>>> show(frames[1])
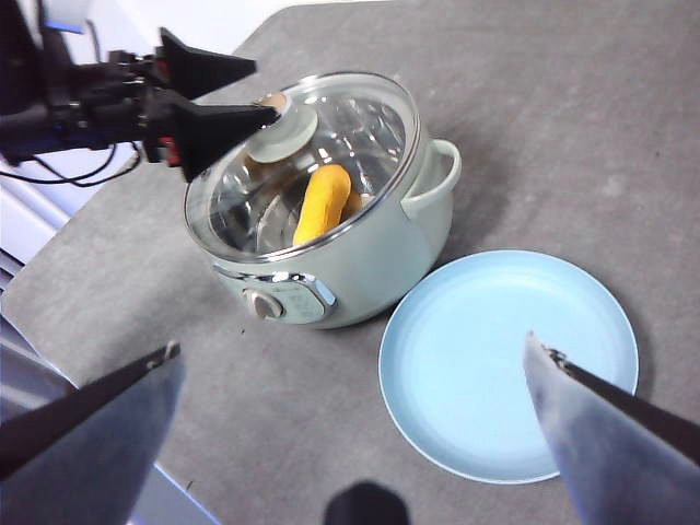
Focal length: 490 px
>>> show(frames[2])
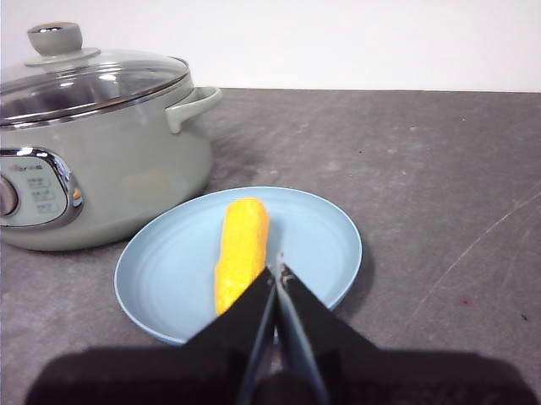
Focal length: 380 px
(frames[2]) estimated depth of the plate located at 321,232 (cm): 35.7
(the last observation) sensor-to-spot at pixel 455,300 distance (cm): 28.1
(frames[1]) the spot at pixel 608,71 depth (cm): 56.5
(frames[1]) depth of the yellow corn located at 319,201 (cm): 49.2
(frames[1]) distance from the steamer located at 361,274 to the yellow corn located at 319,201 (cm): 10.9
